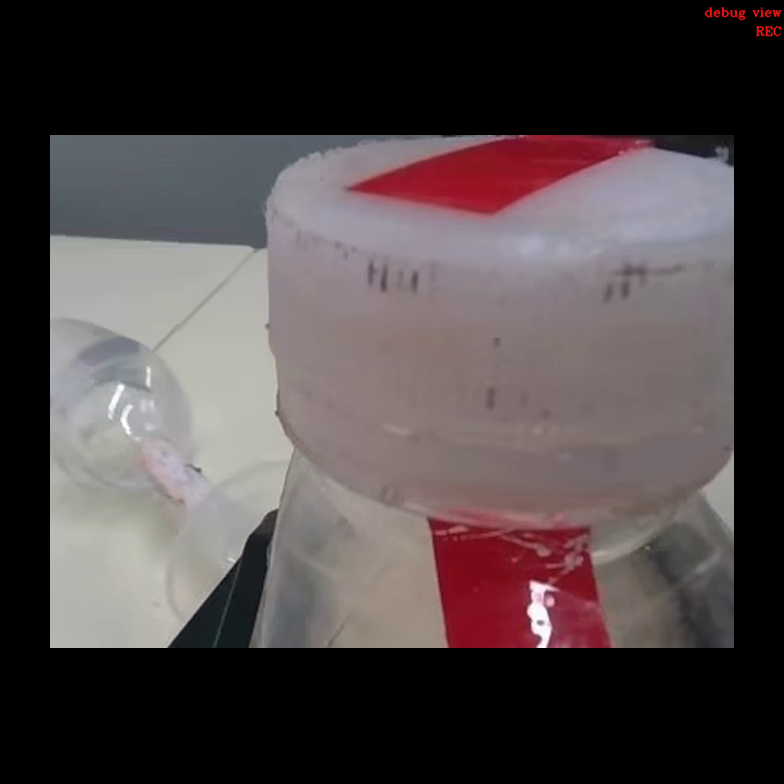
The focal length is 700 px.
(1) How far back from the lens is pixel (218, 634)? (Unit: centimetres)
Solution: It's 6.6 cm away.
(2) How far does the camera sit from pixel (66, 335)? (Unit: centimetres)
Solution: Estimated at 32.0 cm.
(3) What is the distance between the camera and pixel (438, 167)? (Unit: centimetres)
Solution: Around 6.7 cm.
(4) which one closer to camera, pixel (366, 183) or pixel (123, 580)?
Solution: Pixel (366, 183) is closest.
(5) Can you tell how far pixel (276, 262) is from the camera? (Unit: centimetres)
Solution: About 6.2 cm.
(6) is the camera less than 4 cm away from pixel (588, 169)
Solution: No.
